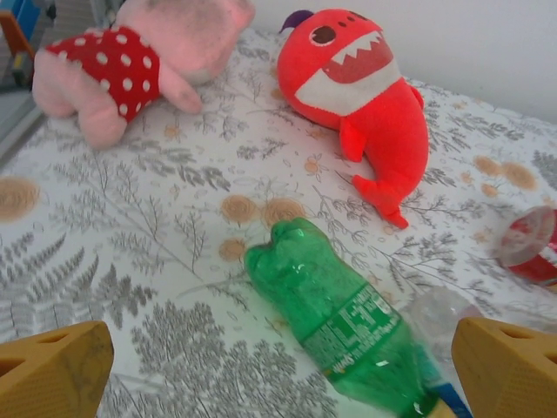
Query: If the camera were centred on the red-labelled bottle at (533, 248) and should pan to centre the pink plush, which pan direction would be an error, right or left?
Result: right
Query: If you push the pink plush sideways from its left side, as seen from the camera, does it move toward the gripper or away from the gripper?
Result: toward the gripper
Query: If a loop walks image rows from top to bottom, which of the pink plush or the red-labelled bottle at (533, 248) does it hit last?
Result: the red-labelled bottle
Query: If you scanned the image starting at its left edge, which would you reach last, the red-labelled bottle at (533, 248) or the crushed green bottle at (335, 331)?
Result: the red-labelled bottle
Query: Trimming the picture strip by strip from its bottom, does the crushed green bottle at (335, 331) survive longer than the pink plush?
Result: no
